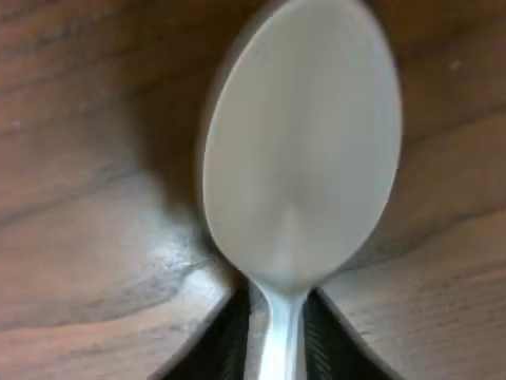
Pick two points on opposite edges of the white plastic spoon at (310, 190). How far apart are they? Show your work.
Actual size ≈ 4.4 cm
Edges: (197, 190), (390, 190)
Apparent size = 390 - 197 = 193 px
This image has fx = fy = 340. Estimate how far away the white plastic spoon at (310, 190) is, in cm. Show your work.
Depth = focal length · actual size / apparent size = 340 · 4.4 / 193 = 7.8 cm
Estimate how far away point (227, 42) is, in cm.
6.4
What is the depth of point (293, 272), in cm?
8.8
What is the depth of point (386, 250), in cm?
8.8
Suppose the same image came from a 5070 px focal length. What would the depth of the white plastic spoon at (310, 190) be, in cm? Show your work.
Depth = focal length · actual size / apparent size = 5070 · 4.4 / 193 = 115.6 cm
